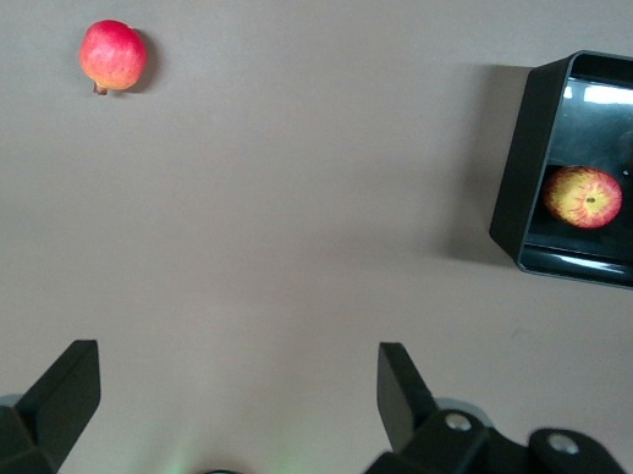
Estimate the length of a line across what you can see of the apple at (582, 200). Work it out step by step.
Actual span ≈ 7.2 cm
Edge pixels: (582, 166), (582, 227)
Span in pixels = 227 - 166 = 61 px
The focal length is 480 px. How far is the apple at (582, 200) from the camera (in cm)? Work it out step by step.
Distance = focal length * actual span / span in pixels = 480 * 7.2 / 61 = 56.7 cm
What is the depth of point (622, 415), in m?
0.658
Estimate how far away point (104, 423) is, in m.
0.700
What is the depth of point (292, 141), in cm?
61.1
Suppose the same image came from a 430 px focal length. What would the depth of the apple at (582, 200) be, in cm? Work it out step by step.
Distance = focal length * actual span / span in pixels = 430 * 7.2 / 61 = 50.8 cm
